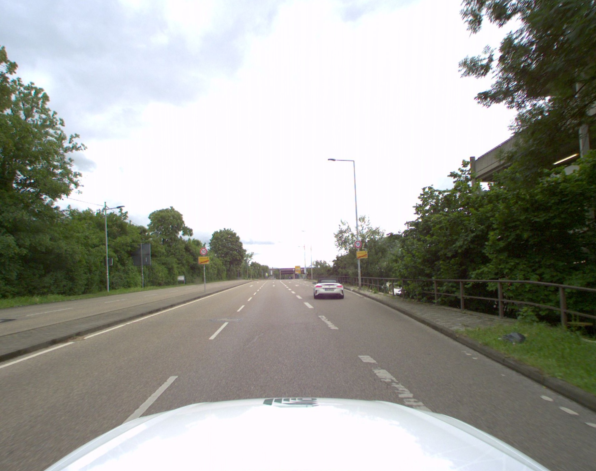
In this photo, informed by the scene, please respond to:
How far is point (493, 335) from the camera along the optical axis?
665 centimetres

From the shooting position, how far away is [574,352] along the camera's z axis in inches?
208

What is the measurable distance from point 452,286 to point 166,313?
1122 cm

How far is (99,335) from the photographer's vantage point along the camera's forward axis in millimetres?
8036

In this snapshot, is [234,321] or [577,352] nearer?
[577,352]

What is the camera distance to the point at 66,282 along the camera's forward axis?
2249 centimetres

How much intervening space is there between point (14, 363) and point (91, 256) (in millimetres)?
23232

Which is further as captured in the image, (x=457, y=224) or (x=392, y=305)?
(x=392, y=305)

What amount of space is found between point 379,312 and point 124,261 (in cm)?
3078

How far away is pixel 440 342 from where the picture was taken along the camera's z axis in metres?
7.06

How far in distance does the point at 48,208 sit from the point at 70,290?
6874mm

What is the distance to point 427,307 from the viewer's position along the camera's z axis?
1217 cm

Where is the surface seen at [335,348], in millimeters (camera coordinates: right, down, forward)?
(782, 2297, 6561)

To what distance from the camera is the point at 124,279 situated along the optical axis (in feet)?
108

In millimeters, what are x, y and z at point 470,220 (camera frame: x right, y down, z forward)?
(6413, -476, 12585)

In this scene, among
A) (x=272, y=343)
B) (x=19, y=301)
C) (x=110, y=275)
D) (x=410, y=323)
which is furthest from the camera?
(x=110, y=275)

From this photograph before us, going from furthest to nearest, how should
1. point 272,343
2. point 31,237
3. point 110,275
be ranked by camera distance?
point 110,275
point 31,237
point 272,343

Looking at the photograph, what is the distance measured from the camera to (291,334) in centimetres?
810

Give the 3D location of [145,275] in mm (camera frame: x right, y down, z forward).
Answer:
(-18320, 4866, 38435)

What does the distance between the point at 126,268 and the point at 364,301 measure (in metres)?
26.9

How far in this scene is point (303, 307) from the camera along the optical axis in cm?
1515

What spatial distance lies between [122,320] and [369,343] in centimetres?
815

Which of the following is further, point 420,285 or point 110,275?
point 110,275
